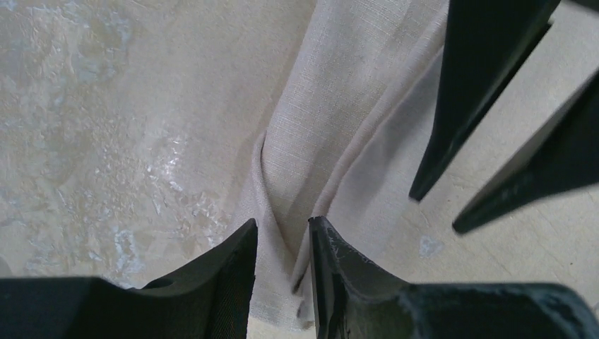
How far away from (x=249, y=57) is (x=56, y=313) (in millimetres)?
171

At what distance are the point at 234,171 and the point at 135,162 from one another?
0.061 m

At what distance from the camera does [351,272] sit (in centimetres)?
8.5

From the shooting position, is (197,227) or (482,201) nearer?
(482,201)

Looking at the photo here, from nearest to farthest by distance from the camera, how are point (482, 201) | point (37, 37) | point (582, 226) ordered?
point (482, 201)
point (37, 37)
point (582, 226)

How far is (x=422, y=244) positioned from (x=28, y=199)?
0.257 meters

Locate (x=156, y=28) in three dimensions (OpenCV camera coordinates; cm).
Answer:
(-8.6, -8.4, 17.5)

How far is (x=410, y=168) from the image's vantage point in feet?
0.630

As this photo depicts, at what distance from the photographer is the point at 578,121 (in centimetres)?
6.7

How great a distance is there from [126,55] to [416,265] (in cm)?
22.9

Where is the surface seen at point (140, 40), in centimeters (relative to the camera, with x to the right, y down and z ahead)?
(-9.6, -7.7, 17.6)

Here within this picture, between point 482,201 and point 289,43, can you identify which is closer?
point 482,201

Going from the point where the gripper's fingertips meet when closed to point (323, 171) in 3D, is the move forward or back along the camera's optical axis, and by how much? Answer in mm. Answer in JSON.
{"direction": "forward", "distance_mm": 45}

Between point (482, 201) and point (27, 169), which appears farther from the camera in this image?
point (27, 169)

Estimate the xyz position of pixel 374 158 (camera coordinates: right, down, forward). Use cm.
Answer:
(4.4, -0.9, 19.0)

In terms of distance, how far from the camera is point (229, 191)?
19.4 centimetres

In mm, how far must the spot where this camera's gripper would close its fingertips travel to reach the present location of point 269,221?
40

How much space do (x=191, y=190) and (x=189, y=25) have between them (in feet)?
0.325

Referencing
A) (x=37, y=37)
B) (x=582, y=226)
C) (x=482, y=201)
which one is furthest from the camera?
(x=582, y=226)

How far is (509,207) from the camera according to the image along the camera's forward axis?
8.8cm

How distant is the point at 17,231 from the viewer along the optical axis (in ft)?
0.627

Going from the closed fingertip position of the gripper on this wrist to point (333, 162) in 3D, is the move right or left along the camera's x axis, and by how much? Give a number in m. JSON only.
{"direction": "right", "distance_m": 0.026}

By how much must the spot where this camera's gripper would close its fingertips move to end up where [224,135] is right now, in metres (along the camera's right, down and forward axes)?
(-0.041, -0.048, 0.040)

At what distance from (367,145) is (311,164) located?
0.122 ft

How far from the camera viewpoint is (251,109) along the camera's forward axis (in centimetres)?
18.6

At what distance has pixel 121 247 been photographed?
197 mm

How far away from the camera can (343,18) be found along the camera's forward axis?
0.574 feet
